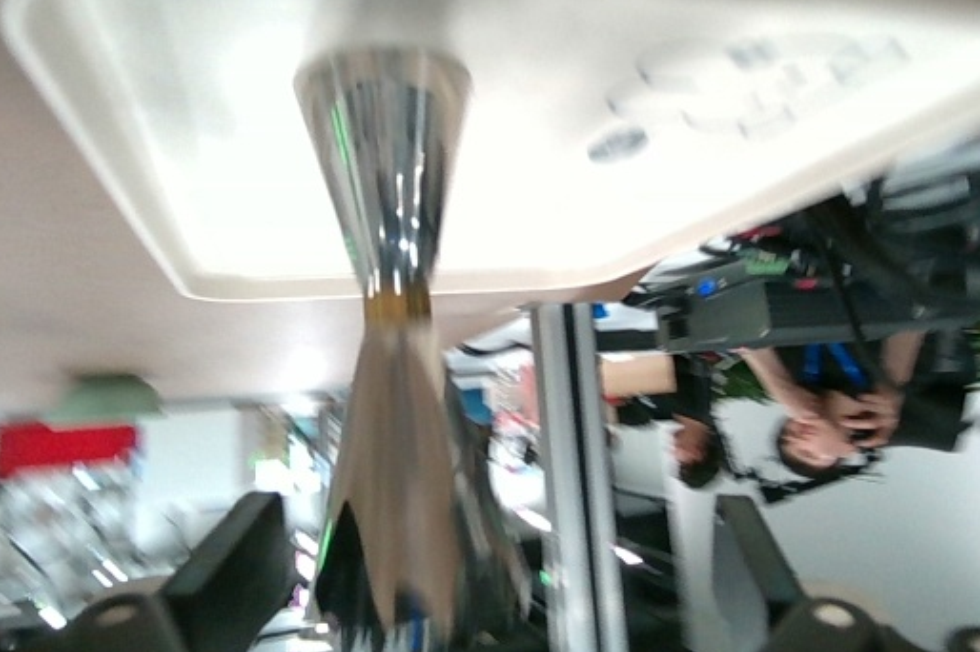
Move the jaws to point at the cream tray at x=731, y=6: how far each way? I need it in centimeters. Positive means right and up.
[4.8, 11.4]
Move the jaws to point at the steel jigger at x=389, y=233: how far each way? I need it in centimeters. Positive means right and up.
[-2.4, 6.8]
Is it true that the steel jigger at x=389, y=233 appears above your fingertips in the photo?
yes
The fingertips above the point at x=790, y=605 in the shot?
yes
